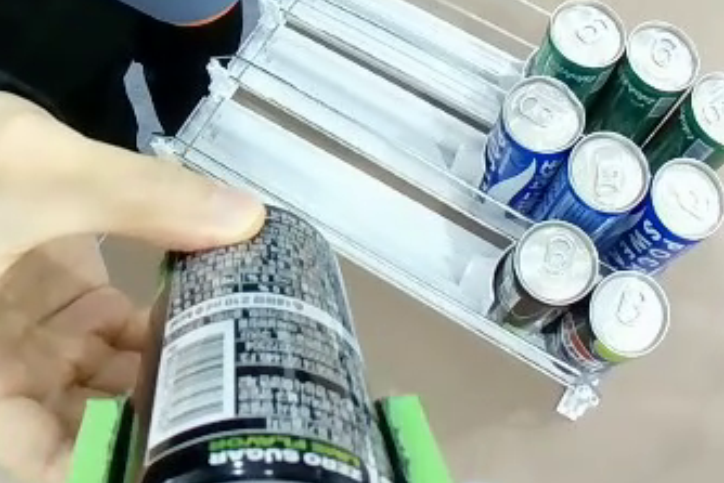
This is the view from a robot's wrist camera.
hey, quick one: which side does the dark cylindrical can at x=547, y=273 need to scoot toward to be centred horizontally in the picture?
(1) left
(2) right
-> (1)
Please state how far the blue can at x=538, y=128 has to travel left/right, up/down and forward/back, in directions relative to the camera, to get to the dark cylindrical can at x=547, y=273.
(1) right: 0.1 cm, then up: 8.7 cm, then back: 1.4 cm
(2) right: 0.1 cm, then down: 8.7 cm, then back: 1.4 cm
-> (2)
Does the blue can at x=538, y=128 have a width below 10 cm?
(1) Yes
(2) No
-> (1)
